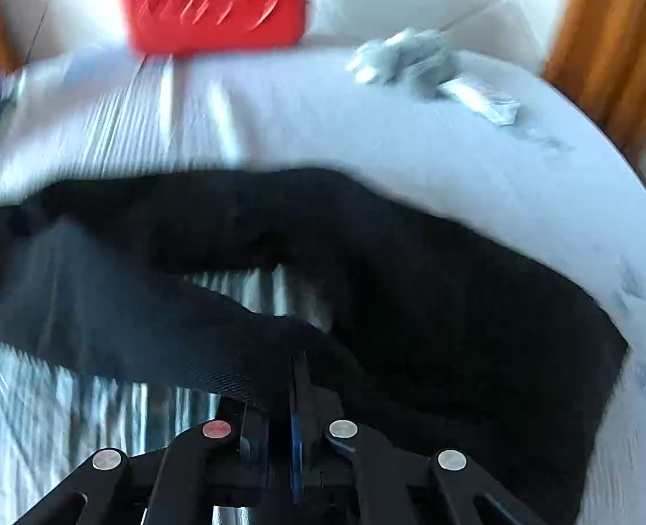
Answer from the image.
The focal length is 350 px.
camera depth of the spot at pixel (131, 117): 38 cm
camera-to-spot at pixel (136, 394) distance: 21 cm
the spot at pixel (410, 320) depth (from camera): 24 cm
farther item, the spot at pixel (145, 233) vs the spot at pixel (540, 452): The spot at pixel (145, 233)
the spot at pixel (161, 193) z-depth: 29 cm
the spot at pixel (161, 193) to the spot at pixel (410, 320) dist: 24 cm
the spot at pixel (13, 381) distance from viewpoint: 20 cm
